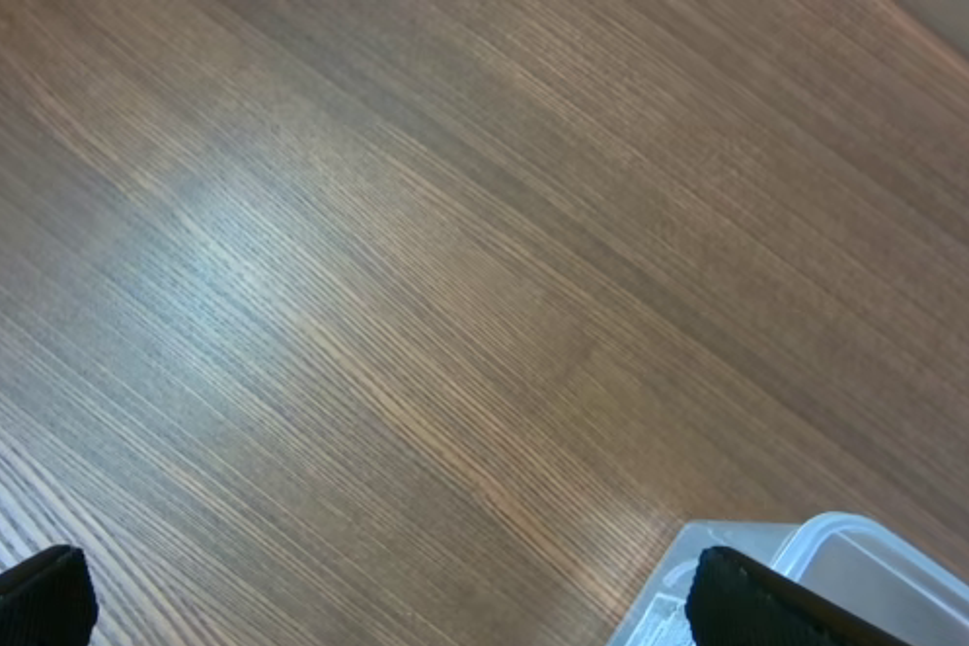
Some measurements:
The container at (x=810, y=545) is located 7.3 inches from the end effector's fingertips.
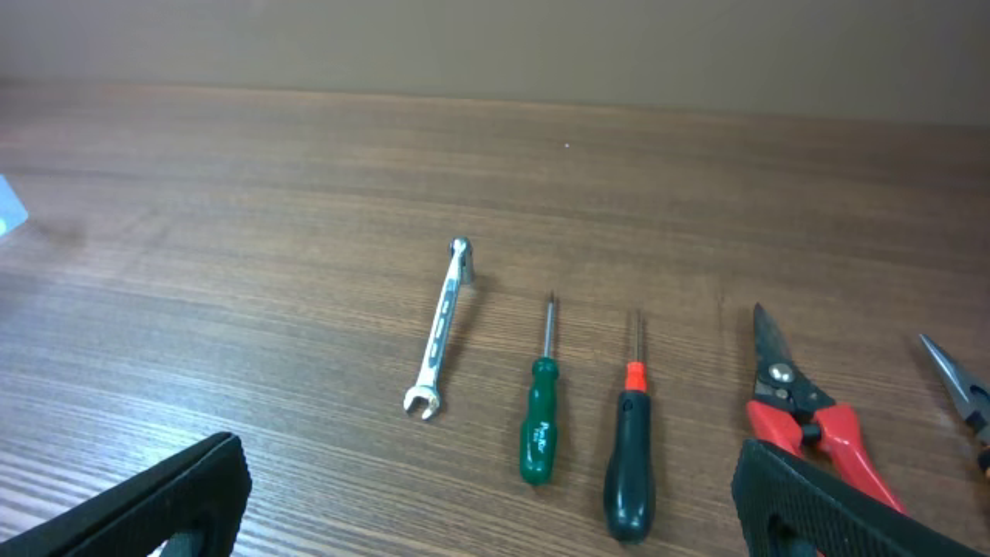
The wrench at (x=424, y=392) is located 7.3 inches from the end effector's fingertips.
